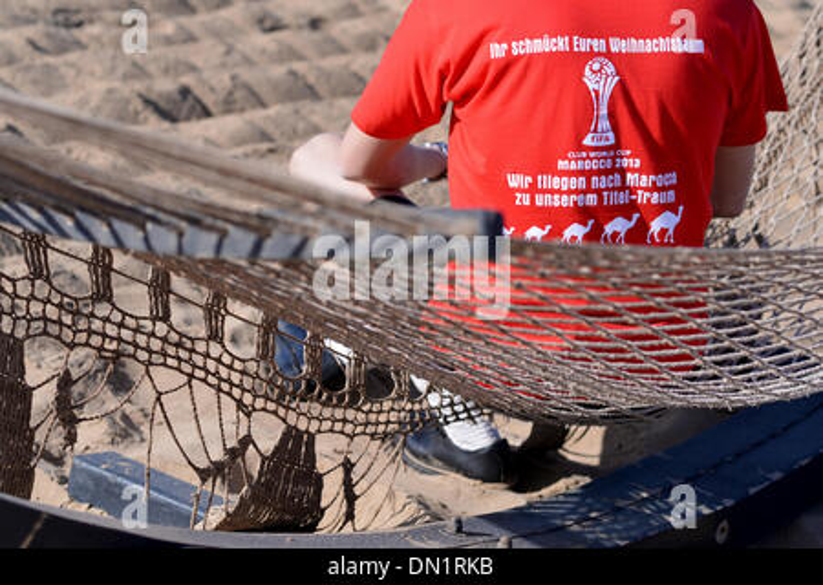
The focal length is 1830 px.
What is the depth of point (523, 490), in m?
3.881
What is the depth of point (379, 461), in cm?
388.8
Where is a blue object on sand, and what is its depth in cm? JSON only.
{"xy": [127, 490], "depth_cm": 358.0}
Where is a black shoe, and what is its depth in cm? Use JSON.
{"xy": [458, 459], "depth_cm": 385.4}
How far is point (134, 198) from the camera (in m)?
2.632
